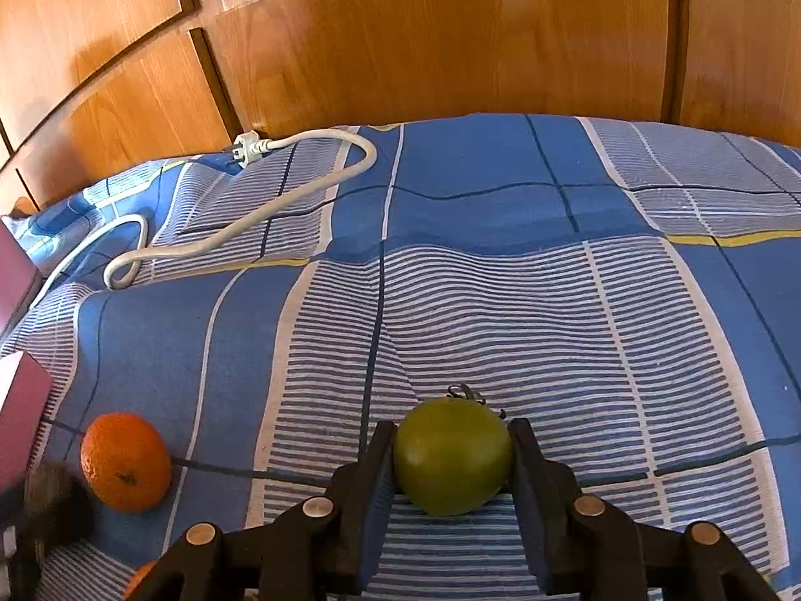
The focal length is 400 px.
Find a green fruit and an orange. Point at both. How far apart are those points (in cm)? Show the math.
Green fruit: at (454, 453), depth ≈ 9.8 cm
Orange: at (125, 459), depth ≈ 9.7 cm
Offset in the image plane ≈ 11.5 cm
Depth offset = 9.8 − 9.7 = 0.1 cm
Distance = √(offset in the image plane² + depth offset²) = √(11.5² + 0.1²) = 11.5 cm
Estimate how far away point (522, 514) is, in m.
0.091
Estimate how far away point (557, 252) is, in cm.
17.1
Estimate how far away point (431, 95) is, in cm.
27.9
